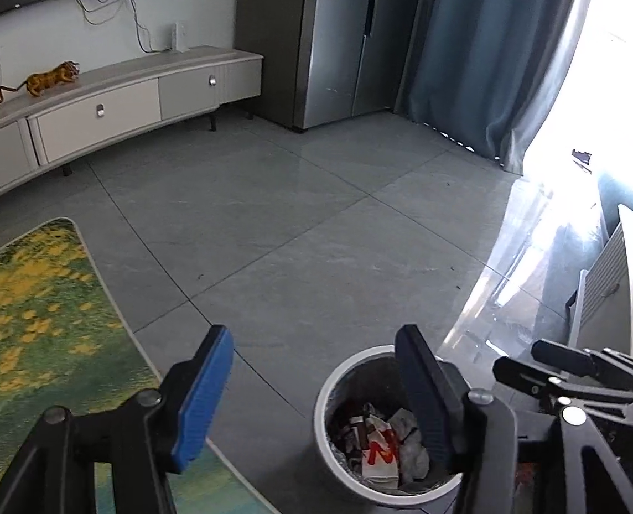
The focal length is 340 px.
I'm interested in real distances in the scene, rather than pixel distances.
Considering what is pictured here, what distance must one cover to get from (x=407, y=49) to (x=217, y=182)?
4.967ft

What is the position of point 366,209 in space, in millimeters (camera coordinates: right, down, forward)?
(183, -173, 1242)

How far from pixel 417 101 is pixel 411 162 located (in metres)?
0.65

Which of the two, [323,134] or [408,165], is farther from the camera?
[323,134]

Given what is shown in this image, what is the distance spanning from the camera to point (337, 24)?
4.396 ft

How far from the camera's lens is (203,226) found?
1068 mm

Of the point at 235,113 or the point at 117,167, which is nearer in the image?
the point at 117,167

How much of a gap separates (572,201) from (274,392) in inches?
79.25

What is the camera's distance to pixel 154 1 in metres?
1.15

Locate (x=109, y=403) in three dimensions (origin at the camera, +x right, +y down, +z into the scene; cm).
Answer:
(-15.4, 11.2, 20.4)

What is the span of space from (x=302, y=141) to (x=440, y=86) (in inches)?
37.76

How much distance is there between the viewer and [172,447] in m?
0.06

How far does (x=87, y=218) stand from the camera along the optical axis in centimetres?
102.1

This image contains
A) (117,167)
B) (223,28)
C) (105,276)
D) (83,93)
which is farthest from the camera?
(223,28)

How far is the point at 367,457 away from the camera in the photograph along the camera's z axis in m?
0.48

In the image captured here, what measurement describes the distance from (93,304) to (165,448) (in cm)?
26.6

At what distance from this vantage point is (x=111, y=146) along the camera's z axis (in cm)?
140.6

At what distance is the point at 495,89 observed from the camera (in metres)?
1.55

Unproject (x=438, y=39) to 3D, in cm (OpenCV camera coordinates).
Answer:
(71.1, -124.8, 158.0)

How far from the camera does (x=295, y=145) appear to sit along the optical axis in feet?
5.15

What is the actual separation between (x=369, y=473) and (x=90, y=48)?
71.36 inches

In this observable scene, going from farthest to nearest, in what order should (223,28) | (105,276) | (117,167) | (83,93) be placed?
(223,28)
(117,167)
(83,93)
(105,276)

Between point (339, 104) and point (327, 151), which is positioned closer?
point (327, 151)
